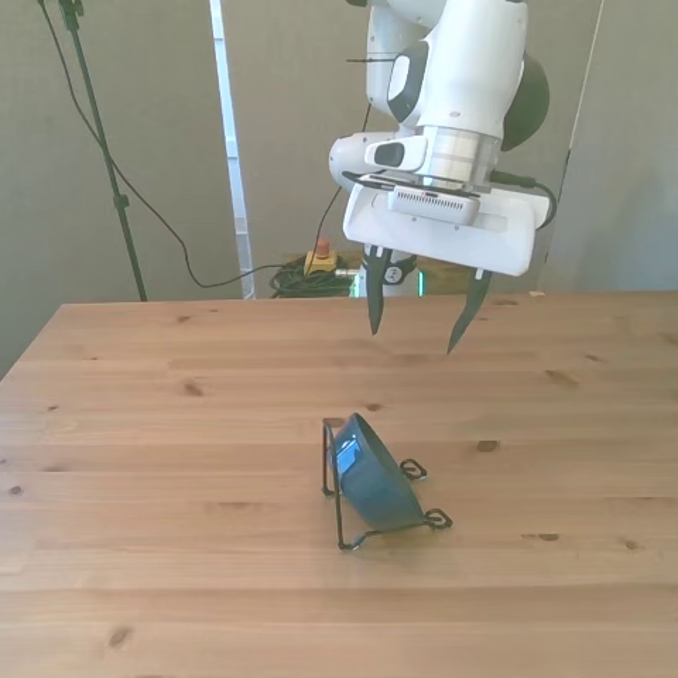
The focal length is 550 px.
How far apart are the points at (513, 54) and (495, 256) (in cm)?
18.3
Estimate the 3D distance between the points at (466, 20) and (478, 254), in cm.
21.2
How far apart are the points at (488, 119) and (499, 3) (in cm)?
9.6
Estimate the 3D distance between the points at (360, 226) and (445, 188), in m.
0.10
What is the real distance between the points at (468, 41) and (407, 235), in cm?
18.3
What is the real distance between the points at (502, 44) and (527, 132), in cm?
14.4
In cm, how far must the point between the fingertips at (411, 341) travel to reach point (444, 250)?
11.0
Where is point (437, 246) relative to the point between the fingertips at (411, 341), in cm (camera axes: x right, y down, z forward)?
1.7, -9.8, -5.1
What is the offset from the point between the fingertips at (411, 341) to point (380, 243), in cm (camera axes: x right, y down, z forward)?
-3.8, -10.5, -2.7
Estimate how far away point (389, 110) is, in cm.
61.8
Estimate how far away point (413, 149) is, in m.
0.54
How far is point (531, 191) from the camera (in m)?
0.54
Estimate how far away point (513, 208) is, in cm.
53.4
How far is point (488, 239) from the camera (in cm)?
55.0
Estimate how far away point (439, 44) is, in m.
0.52
